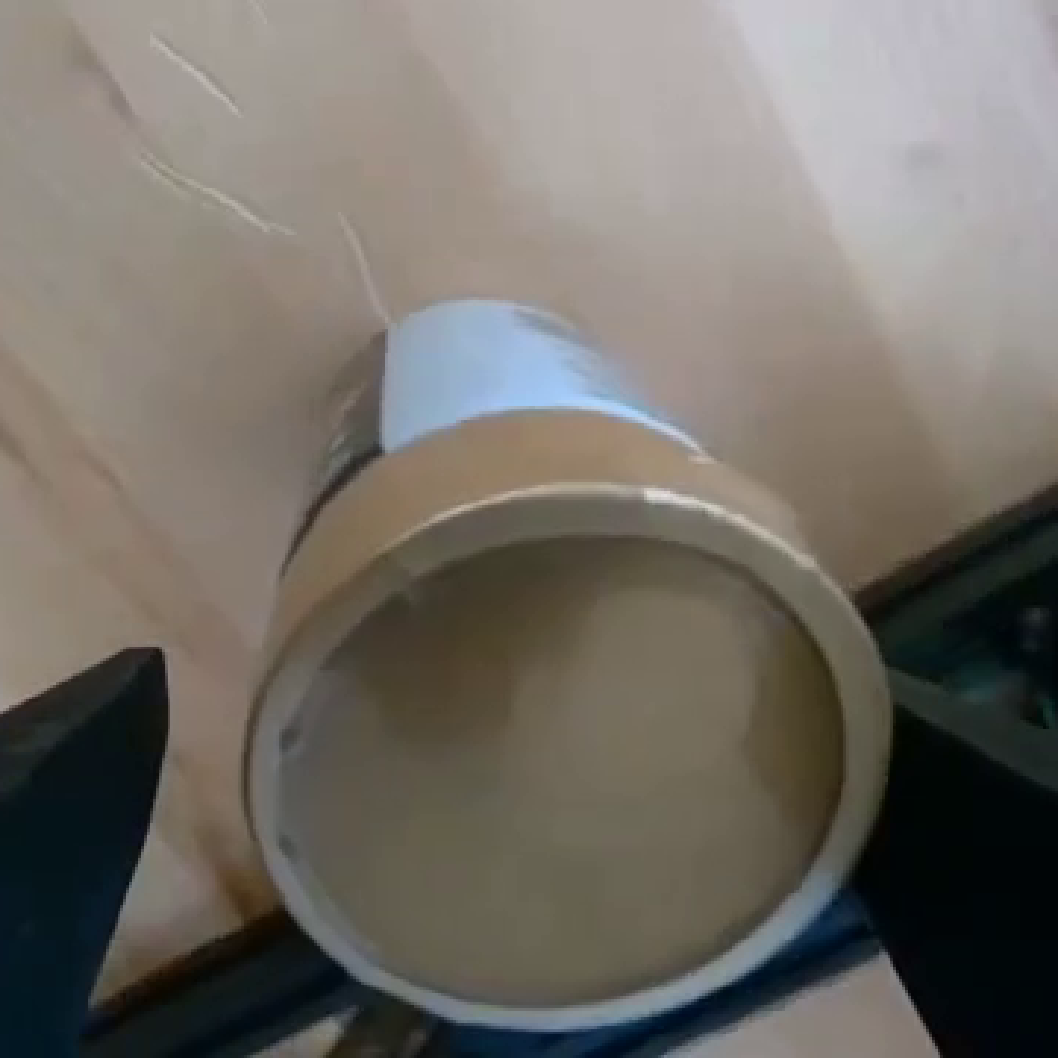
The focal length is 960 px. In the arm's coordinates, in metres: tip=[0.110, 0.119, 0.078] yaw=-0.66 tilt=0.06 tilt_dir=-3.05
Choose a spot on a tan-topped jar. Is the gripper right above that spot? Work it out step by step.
Tan-topped jar: pixel (556, 747)
Spot straight below the gripper: (497, 694)
Gap right in the picture ≈ 0.005 m
Gap up in the picture ≈ 0.009 m (measured in the arm's xy plane; from this camera angle, the point appears below the landing spot)
Picture right, in the arm's axes = (cos(yaw), sin(yaw)) = (cos(-0.66), sin(-0.66)) = (0.790, -0.613)
Picture up, in the arm's axes = (-sin(yaw), cos(yaw)) = (0.613, 0.790)
Move = gap right · picture right + gap up · picture up = 0.005 · (0.790, -0.613) + 0.009 · (0.613, 0.790) = (0.009, 0.004) m
New position = tip + move = (0.110, 0.119) + (0.009, 0.004) = (0.119, 0.123) m
Length of the move = √(0.009² + 0.004²) = 0.010 m
Lined up (within 0.02 m)? 0.010 < 0.02, so yes
